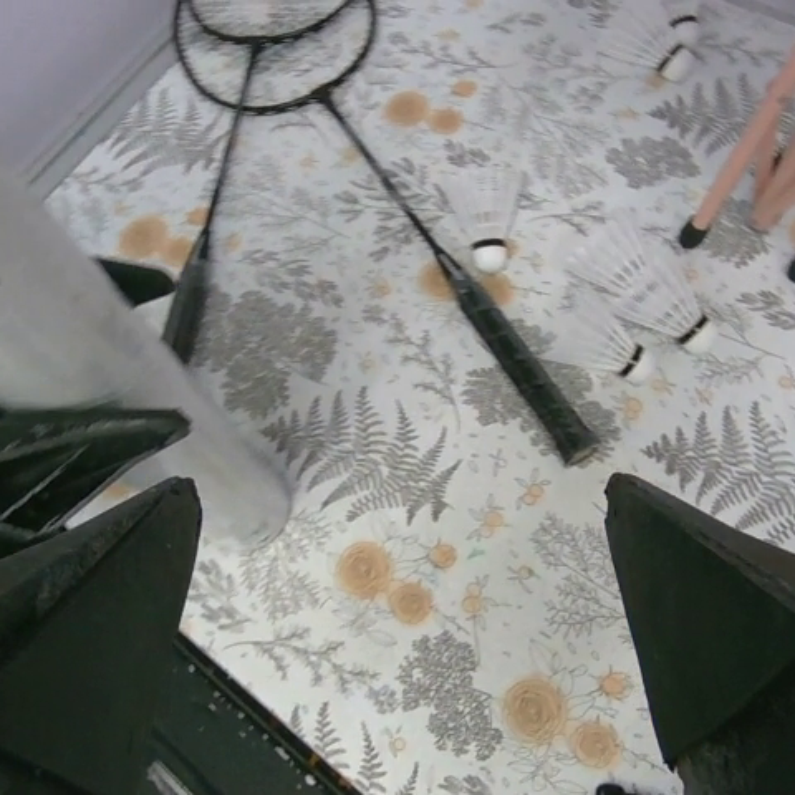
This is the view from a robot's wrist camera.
If the wrist turned the camera away from the racket handle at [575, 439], would it be turning right or left? left
Measuring in pixels up from the bottom edge of the photo, is the racket handle at a greater height than the white shuttlecock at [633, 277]? no
Which way should the racket handle slide to reach the farther side edge of the photo, left or right? left
